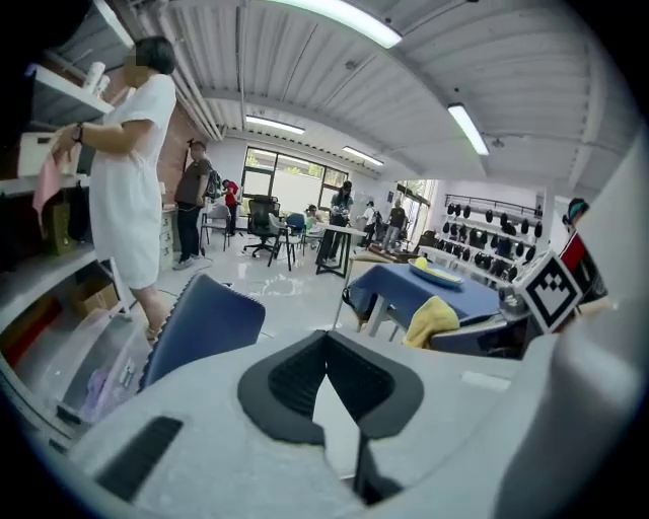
The spot at <354, 325> to the cloth near <431, 317>, how far (metres)? Digits only.
Answer:
1.38
Please compare the spot at <454, 318> and the spot at <354, 325> and say which is nearer to the camera.
Answer:
spot at <454, 318>
how far apart the spot at <456, 288> and the spot at <454, 318>
Give it in metres. Digits only.
Answer:
0.48
the depth at the cloth near <431, 317> (metres)? Digits only.
Answer:
0.18
Can you measure the spot at <287, 308> to the spot at <242, 279> (metres)? Digits only.
Answer:
0.76
